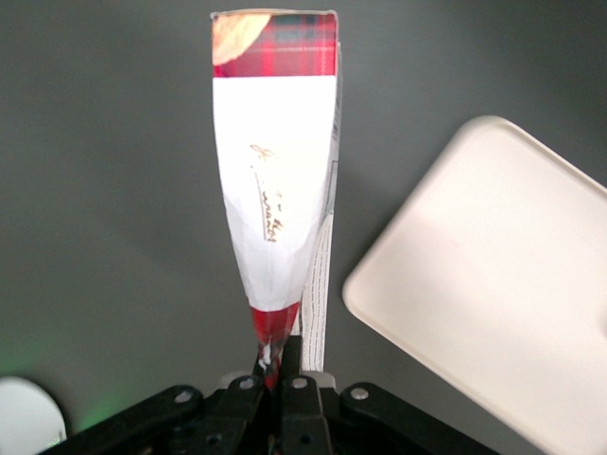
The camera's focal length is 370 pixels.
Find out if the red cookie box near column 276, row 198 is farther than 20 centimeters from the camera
No
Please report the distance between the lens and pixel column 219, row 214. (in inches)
17.4 inches
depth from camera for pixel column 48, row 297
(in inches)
20.5 inches
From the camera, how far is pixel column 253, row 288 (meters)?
0.115 meters
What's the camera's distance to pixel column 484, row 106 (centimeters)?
36.5 centimeters
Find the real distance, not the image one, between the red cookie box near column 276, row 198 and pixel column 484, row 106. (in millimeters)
340 millimeters
